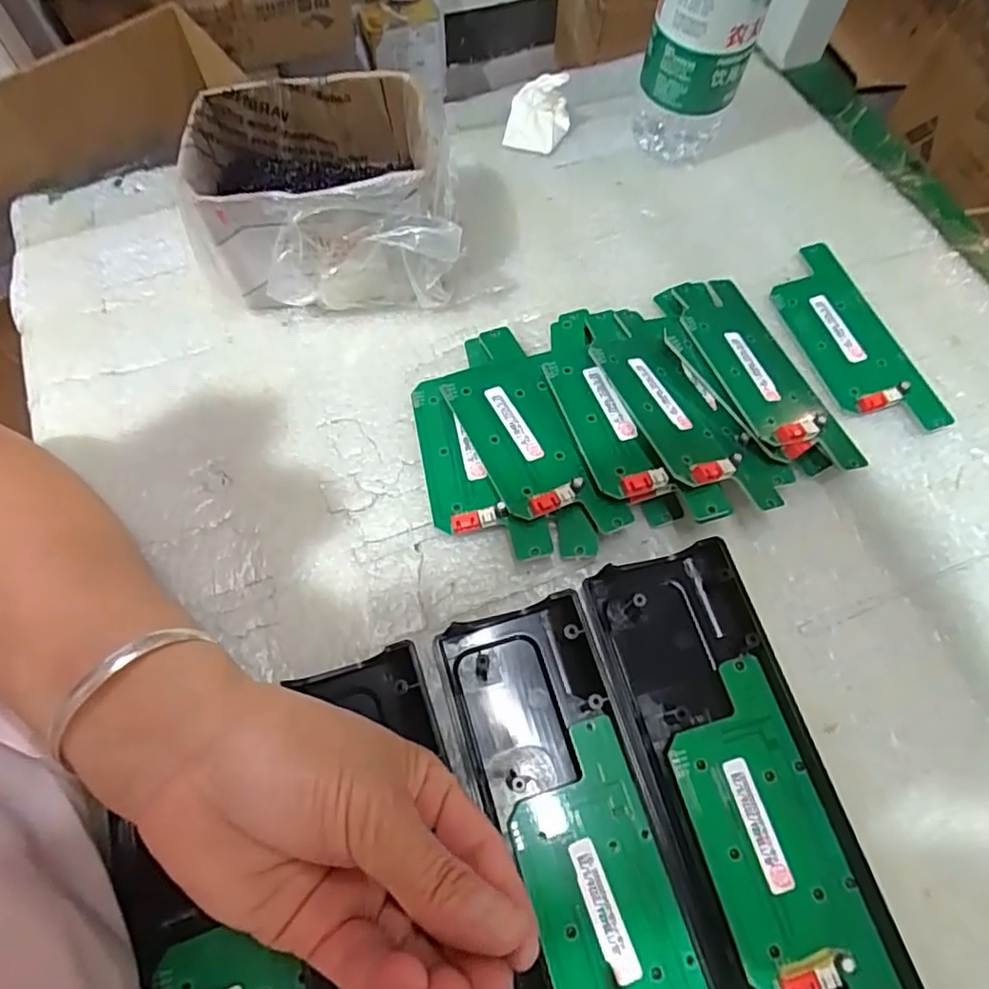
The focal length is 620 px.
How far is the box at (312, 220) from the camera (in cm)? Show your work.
Endpoints: (178, 194), (452, 194)
Physical size ≈ 15.5 cm
Apparent size = 452 - 178 = 274 px
Depth = focal length × physical size / apparent size = 620 × 15.5 / 274 = 35.1 cm
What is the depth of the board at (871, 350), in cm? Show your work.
Endpoints: (800, 249), (933, 431)
Physical size ≈ 13.2 cm
Apparent size = √((933 - 800)² + (431 - 249)²) = 225 px
Depth = focal length × physical size / apparent size = 620 × 13.2 / 225 = 36.4 cm
